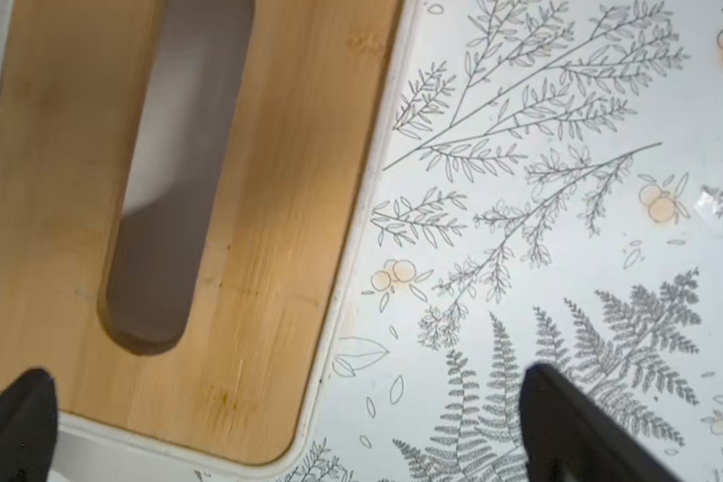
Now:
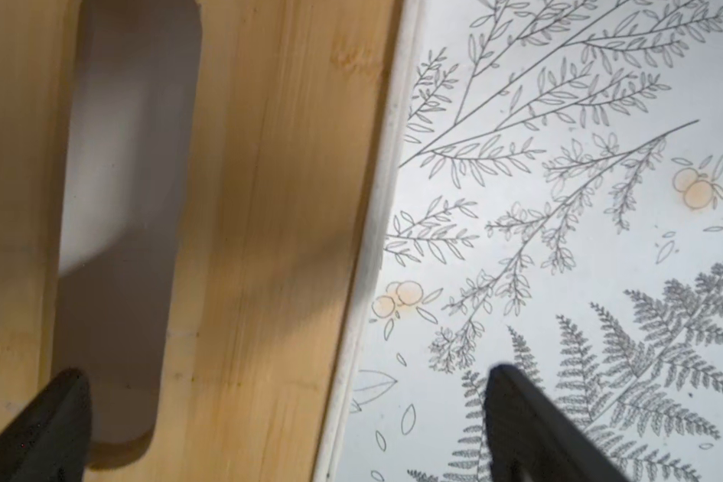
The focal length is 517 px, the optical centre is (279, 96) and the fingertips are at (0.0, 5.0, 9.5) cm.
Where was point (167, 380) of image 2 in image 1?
[200, 284]
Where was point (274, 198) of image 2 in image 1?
[296, 142]
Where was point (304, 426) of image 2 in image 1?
[304, 336]
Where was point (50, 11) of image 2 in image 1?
out of view
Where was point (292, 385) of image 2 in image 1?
[298, 299]
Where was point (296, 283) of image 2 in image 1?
[308, 213]
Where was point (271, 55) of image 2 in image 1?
[303, 34]
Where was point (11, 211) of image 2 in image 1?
[100, 134]
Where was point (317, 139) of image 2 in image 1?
[333, 100]
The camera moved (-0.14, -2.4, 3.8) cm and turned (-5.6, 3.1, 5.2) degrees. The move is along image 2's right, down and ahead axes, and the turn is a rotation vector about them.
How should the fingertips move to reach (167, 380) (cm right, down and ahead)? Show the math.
In image 1: (200, 284)
Lens distortion: small
Without the rotation = (200, 284) rotated by (5.6, -3.1, -5.2) degrees = (189, 237)
Parallax in y = 237 - 380 = -143 px
Pixels from centre = 237 - 96 = 141 px
Depth = (focal length * move down - pixels from centre * move ahead) / parallax = (517 * (-2.4) - 141 * 3.8) / (-143) = (-1240.8 - 535.8) / (-143) = -1776.6 / (-143) = 12.4 cm
Right of the camera: about -2.7 cm
Down from the camera: about 6.4 cm
Offset = (right, down, depth) - fingertips = (-2.7, 6.4, 12.4) - (0.0, 5.0, 9.5) = (-2.7, 1.4, 2.9) cm
Would the fingertips close on that exact spot? no
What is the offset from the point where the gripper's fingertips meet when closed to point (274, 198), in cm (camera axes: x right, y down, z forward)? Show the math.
In image 1: (296, 142)
Lens distortion: small
Without the rotation = (296, 142) rotated by (5.6, -3.1, -5.2) degrees = (270, 91)
Parallax in y = 91 - 198 = -107 px
Pixels from centre = 91 - 96 = -5 px
Depth = (focal length * move down - pixels from centre * move ahead) / parallax = (517 * (-2.4) - (-5) * 3.8) / (-107) = (-1240.8 - (-19)) / (-107) = -1221.8 / (-107) = 11.4 cm
Right of the camera = (x - centre x) * depth / focal length = (274 - 279) * 11.4 / 517 = -0.1 cm
Down from the camera = (y - centre y) * depth / focal length = (198 - 96) * 11.4 / 517 = 2.2 cm
Offset = (right, down, depth) - fingertips = (-0.1, 2.2, 11.4) - (0.0, 5.0, 9.5) = (-0.1, -2.8, 1.9) cm
Would the fingertips close on that exact spot? no
